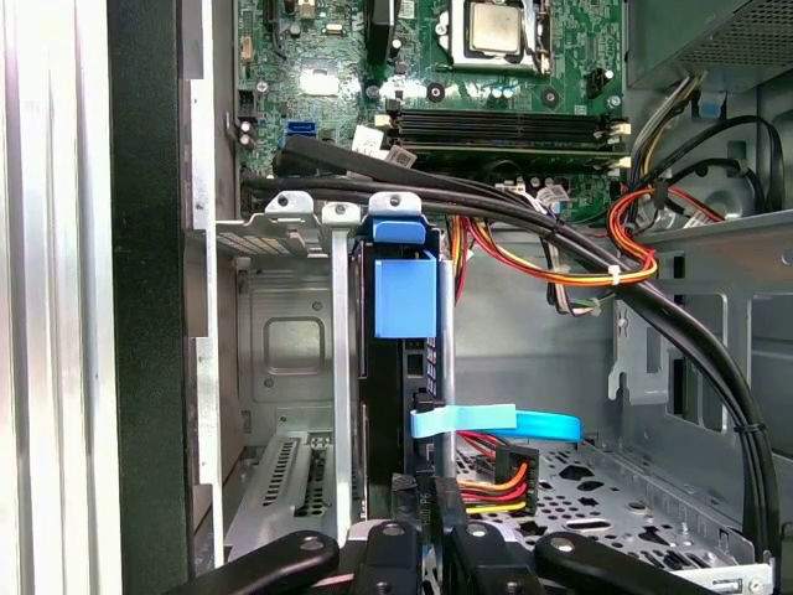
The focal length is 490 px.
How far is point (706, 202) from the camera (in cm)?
34.0
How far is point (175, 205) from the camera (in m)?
0.138
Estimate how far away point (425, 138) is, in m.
0.295
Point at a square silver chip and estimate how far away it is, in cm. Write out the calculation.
Location: (493, 24)
Opposite edges: (468, 28), (521, 28)
Span in pixels = 521 - 468 = 53 px
Actual span ~ 3.3 cm
Depth = focal length * actual span / span in pixels = 490 * 3.3 / 53 = 30.5 cm
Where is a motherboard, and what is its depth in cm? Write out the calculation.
Location: (504, 87)
Opposite edges: (237, 109), (621, 109)
Span in pixels = 621 - 237 = 384 px
Actual span ~ 24.5 cm
Depth = focal length * actual span / span in pixels = 490 * 24.5 / 384 = 31.3 cm
